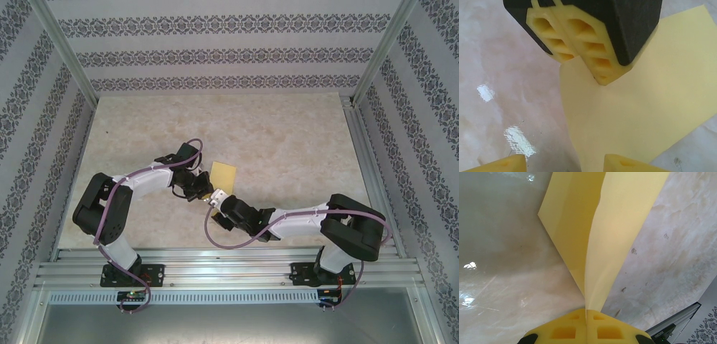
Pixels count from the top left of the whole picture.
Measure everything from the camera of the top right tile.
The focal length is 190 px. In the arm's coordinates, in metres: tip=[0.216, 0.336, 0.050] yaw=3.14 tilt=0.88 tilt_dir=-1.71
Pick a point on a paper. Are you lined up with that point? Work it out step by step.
Paper: at (641, 114)
Where the gripper would land, going straight down: (555, 167)
Offset right in the picture ~ 0.071 m
Offset up in the picture ~ 0.041 m
Picture right, in the arm's axes = (cos(yaw), sin(yaw)) = (cos(3.14), sin(3.14)) = (-1.000, 0.002)
Picture up, in the arm's axes = (-sin(yaw), cos(yaw)) = (-0.002, -1.000)
Move = offset right * picture right + offset up * picture up = 0.071 * (-1.000, 0.002) + 0.041 * (-0.002, -1.000) = (-0.071, -0.041) m
Goal = tip + move = (0.216, 0.336) + (-0.071, -0.041) = (0.145, 0.295) m
Length of the move = sqrt((-0.071)**2 + (-0.041)**2) = 0.082 m
Lined up (within 0.02 m)? 0.082 >= 0.02, so no
